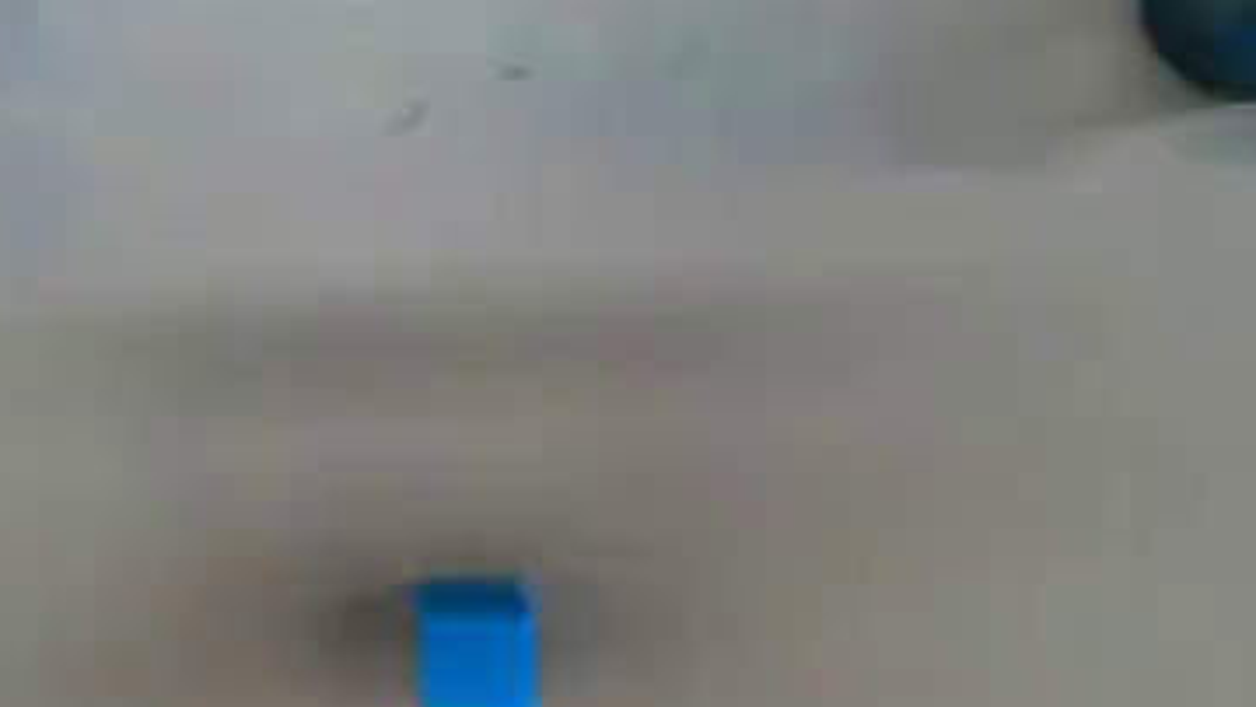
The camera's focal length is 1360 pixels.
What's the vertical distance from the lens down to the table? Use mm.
431

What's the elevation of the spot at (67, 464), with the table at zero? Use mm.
0

